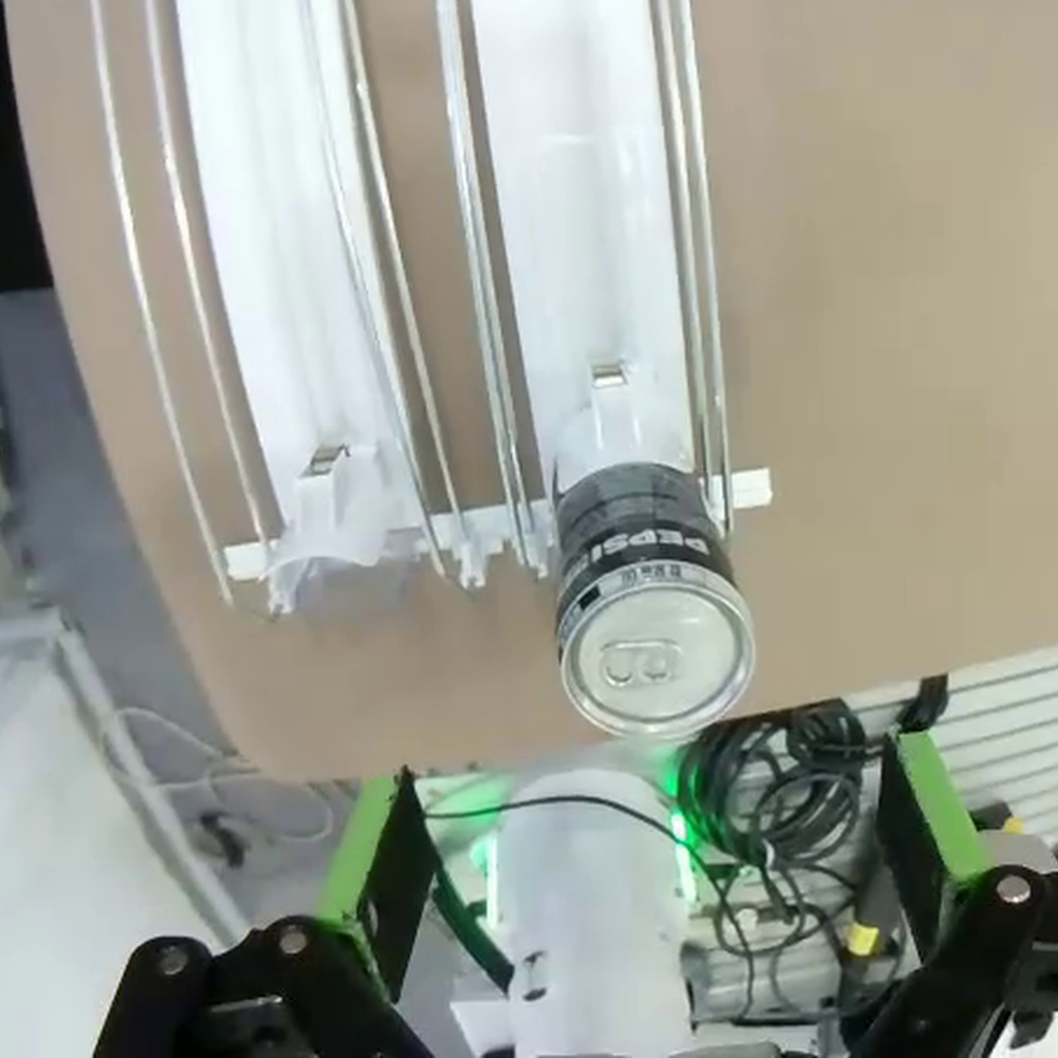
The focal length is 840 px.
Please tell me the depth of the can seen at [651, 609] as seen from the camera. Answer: Approx. 224 mm
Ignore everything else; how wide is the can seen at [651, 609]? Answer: Approx. 52 mm
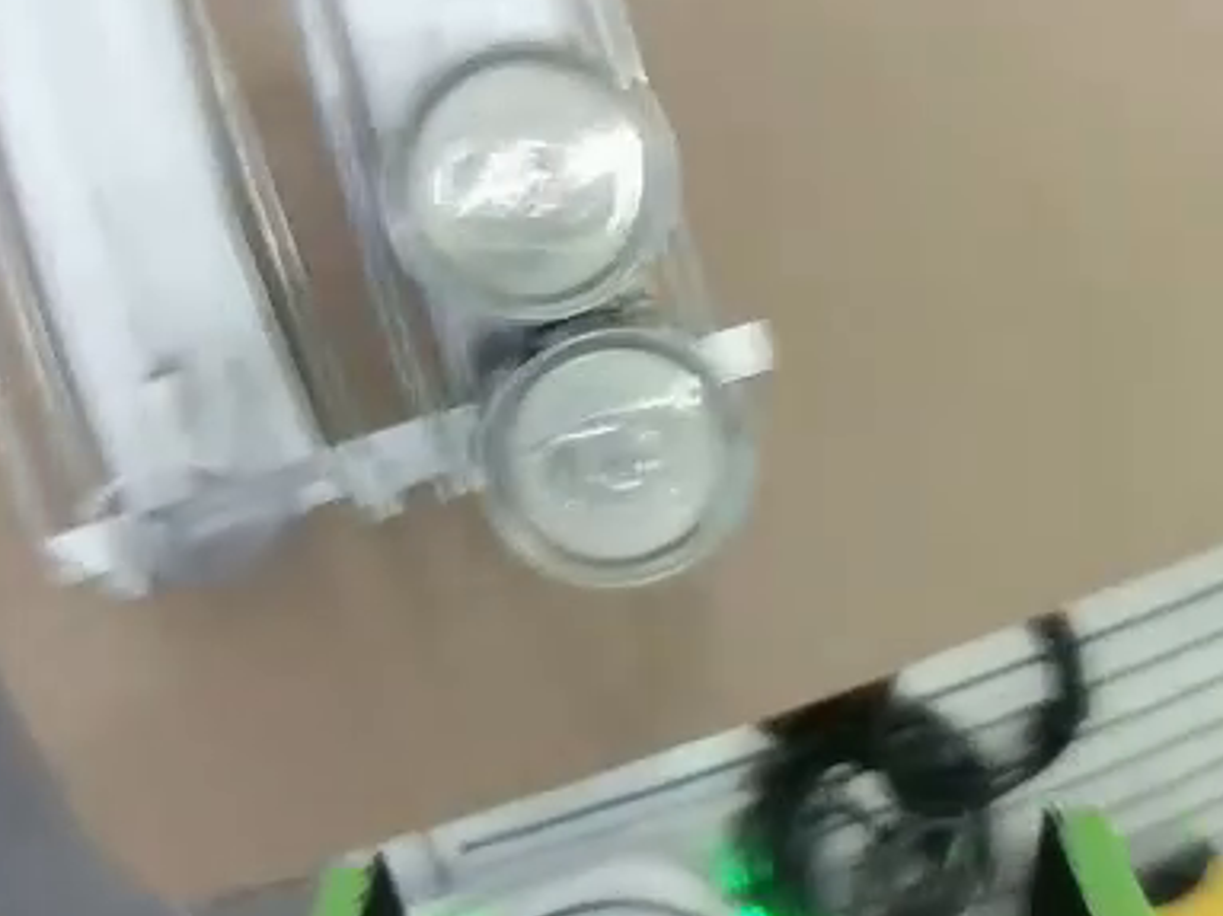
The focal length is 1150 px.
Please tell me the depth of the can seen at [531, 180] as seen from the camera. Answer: Approx. 206 mm
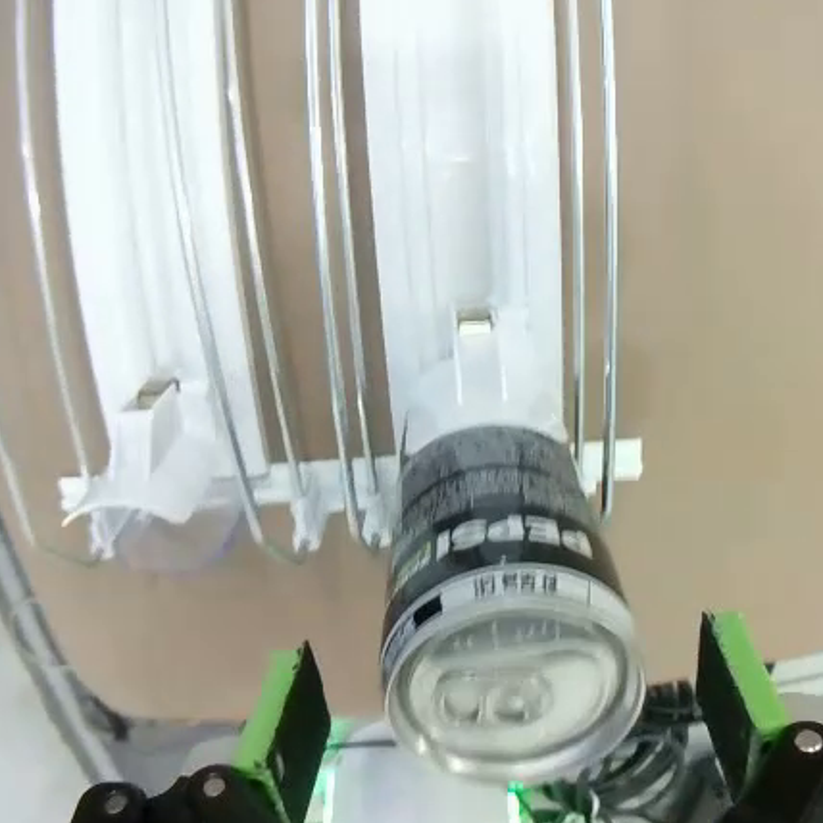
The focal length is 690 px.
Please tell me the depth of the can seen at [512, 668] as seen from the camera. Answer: Approx. 134 mm
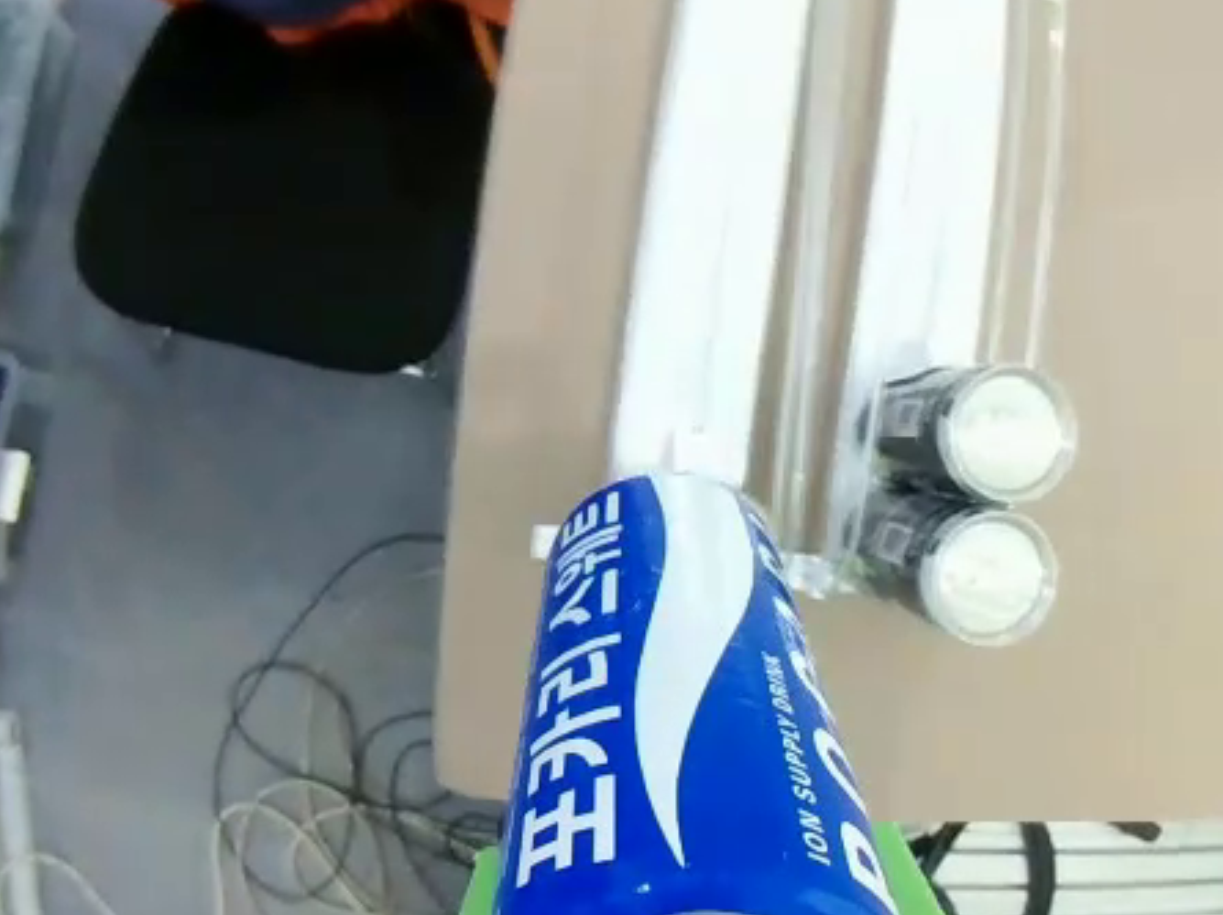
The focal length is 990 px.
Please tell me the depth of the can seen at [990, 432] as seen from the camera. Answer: Approx. 369 mm
